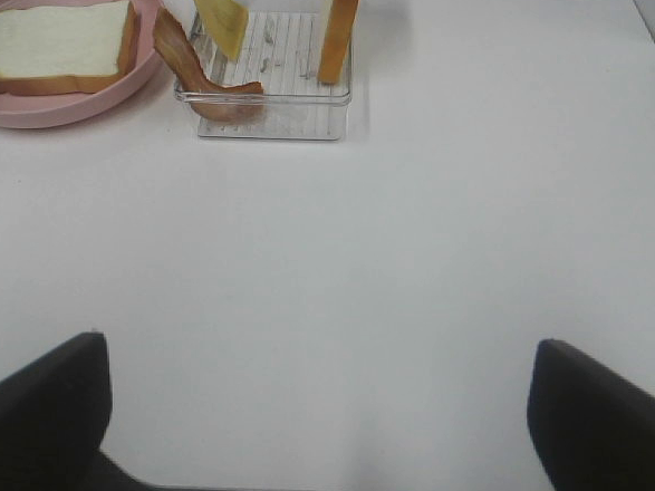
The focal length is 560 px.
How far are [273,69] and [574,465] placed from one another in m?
0.443

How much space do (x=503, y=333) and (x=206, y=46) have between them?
0.334 m

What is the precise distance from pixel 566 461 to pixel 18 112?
0.447 meters

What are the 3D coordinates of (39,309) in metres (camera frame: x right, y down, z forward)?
(-0.186, 0.041, 0.364)

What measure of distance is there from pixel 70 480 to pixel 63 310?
28.9cm

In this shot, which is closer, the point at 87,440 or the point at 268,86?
the point at 87,440

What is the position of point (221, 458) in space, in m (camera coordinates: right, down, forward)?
(-0.059, 0.118, 0.314)

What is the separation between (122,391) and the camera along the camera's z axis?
33.5cm

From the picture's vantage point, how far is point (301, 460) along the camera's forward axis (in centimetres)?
31.3

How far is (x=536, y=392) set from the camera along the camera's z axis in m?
0.120

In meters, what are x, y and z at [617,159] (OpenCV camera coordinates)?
(0.223, -0.067, 0.432)

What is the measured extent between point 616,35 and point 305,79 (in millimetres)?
290

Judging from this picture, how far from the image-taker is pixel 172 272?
0.379 metres

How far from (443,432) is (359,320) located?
8.2 centimetres

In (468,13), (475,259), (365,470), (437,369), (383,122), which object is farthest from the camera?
(468,13)

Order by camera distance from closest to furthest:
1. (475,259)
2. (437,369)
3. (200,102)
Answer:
(437,369)
(475,259)
(200,102)

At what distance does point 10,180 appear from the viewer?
0.424 m

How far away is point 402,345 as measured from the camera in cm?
34.9

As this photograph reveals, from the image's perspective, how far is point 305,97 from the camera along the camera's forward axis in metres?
0.408

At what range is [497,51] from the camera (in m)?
0.502

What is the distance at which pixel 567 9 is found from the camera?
21.09 inches

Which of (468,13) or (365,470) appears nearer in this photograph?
(365,470)

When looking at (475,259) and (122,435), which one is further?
(475,259)
